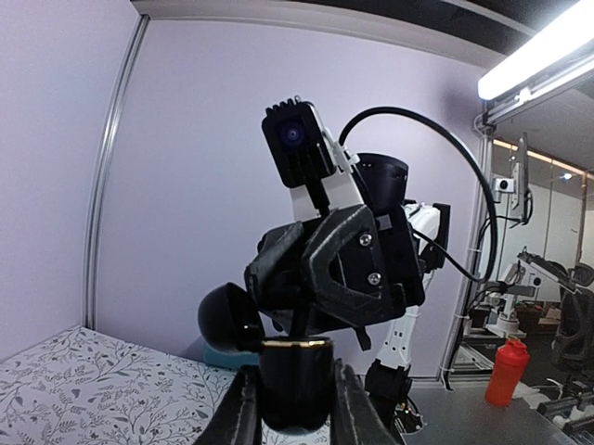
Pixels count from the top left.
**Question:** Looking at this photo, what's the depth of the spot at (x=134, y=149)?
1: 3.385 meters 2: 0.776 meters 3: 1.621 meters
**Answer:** 2

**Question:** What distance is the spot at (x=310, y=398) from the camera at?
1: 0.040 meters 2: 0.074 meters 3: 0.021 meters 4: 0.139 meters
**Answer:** 2

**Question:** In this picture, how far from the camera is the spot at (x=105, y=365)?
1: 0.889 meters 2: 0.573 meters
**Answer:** 2

